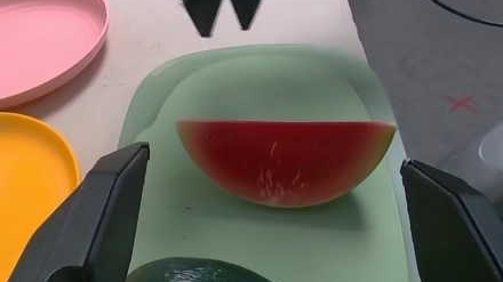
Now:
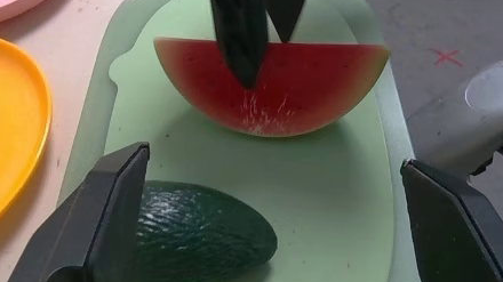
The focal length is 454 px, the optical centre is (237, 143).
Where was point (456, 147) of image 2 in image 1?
hidden
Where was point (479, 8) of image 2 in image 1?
[491, 55]
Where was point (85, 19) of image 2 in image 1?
[109, 96]
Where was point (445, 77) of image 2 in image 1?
[461, 124]
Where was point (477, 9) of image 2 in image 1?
[489, 56]
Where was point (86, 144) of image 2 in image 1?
hidden
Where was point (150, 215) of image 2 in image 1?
out of view
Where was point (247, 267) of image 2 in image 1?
out of view
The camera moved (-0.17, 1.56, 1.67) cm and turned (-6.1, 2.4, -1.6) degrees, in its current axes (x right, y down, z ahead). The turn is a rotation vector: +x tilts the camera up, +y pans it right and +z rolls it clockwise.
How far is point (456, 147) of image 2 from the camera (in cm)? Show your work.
Same point in image 1: hidden, so can't triangulate
Depth ≈ 48.5 cm
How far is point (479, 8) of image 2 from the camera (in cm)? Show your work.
Same point in image 1: (491, 55)
Lens distortion: small
Corrected for the turn = (491, 55) rotated by (6.1, -2.4, 1.6) degrees = (476, 13)
Parallax in y = 13 - 8 = 5 px, too small to triangulate
Depth ≈ 149.3 cm
